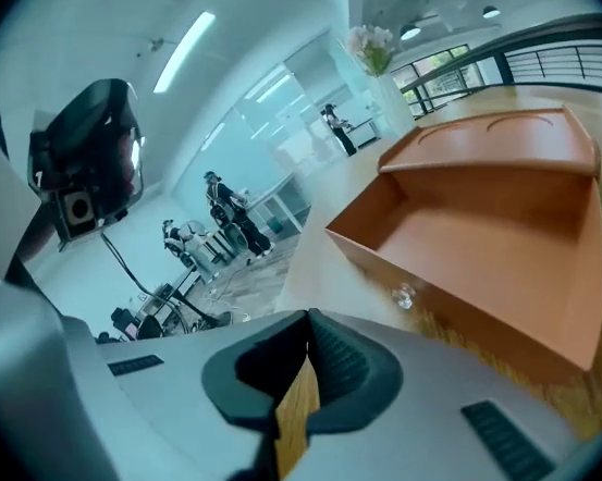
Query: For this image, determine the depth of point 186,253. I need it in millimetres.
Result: approx. 3370 millimetres
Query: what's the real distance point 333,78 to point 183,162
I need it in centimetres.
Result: approx. 394.7 centimetres
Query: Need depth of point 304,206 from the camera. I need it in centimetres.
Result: approx. 321.8 centimetres
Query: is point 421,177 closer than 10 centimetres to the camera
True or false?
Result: false
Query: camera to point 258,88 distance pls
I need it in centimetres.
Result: approx. 209.6 centimetres
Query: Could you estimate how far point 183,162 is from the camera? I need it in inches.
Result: approx. 126.8 inches
